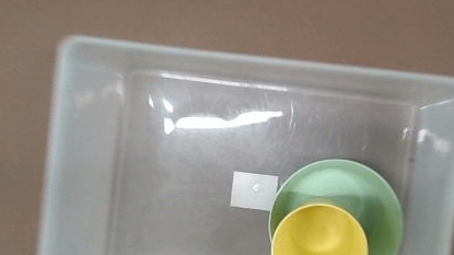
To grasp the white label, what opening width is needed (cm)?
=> About 4.3 cm, judging by the image.
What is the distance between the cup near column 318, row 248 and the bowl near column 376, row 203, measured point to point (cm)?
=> My estimate is 7.4 cm.
